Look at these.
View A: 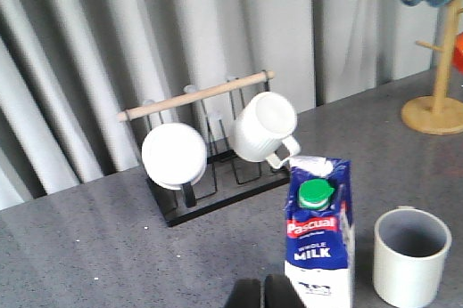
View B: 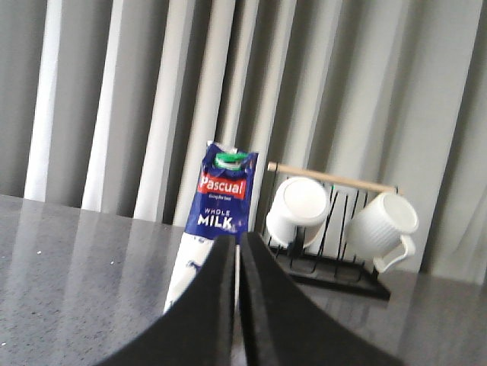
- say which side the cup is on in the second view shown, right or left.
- right
